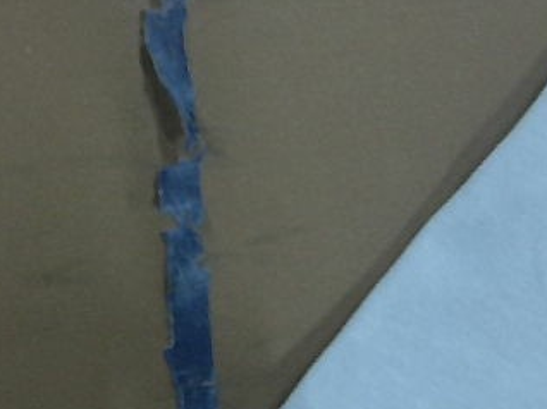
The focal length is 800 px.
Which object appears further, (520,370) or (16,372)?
(520,370)

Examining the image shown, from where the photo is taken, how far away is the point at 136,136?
160 mm

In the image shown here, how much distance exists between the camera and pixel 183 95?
0.535 feet

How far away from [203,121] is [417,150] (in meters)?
0.048

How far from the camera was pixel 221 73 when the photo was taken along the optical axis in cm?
16.6

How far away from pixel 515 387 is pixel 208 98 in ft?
0.302

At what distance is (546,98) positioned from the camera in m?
0.186

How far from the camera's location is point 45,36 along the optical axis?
0.155m

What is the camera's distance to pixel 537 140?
185 mm

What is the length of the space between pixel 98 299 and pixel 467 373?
8.1 centimetres

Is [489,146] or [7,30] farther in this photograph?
[489,146]

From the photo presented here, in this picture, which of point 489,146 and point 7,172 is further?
point 489,146

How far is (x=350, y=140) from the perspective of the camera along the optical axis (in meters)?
0.173

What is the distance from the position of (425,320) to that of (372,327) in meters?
0.013

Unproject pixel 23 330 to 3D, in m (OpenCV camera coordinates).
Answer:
(-0.048, 0.024, 0.152)

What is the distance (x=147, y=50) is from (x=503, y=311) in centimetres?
9.6

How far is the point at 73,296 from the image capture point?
6.12 inches

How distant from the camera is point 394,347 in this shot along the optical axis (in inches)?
6.79

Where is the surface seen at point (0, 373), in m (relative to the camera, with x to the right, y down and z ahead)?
(-0.052, 0.033, 0.151)

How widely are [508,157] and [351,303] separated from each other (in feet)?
0.160

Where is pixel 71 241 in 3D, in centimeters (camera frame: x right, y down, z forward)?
(-4.0, 0.7, 15.6)
